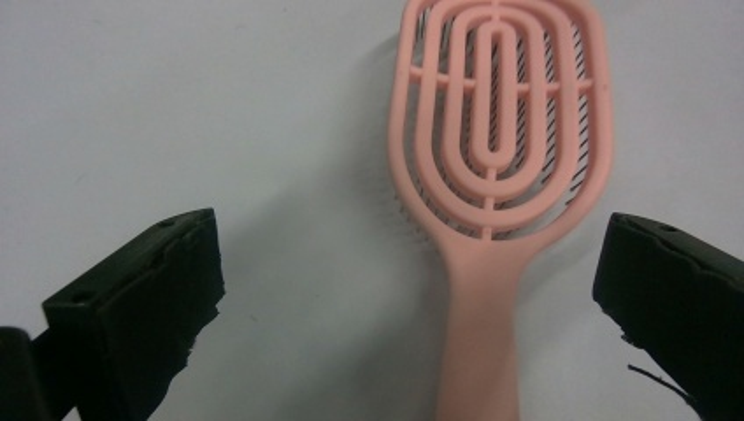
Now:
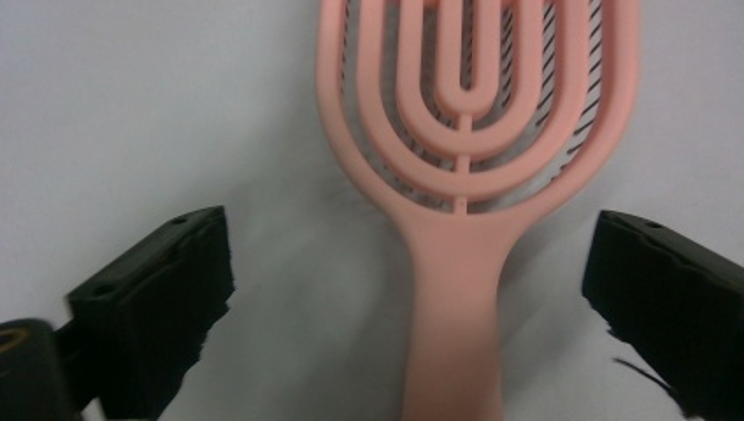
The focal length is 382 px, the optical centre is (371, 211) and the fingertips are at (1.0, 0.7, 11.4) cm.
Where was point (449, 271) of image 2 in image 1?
[478, 282]
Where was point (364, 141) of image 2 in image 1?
[418, 182]
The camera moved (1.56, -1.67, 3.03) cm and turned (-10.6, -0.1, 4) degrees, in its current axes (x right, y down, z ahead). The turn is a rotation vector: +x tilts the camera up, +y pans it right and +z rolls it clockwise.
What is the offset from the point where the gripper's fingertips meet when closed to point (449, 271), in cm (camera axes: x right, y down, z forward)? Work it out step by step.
Match in image 1: (478, 282)
Lens distortion: small
Corrected for the turn = (478, 282) rotated by (10.6, 0.1, -4) degrees = (479, 203)
Disparity in y = 203 - 271 = -68 px
Pixels from centre = 203 - 211 = -8 px
Depth = (focal length × move down - pixels from centre × move ahead) / disparity = (382 × (-1.67) - (-8) × 3.03) / (-68) = (-637.94 - (-24.24)) / (-68) = -613.7 / (-68) = 9.0 cm
Right of the camera = (x - centre x) × depth / focal length = (449 - 371) × 9.0 / 382 = 1.8 cm
Down from the camera = (y - centre y) × depth / focal length = (271 - 211) × 9.0 / 382 = 1.4 cm
From the fingertips = (right, down, depth) - fingertips = (1.8, 1.4, 9.0) - (1.0, 0.7, 11.4) = (0.8, 0.7, -2.4) cm
Is that point where the fingertips would close? yes
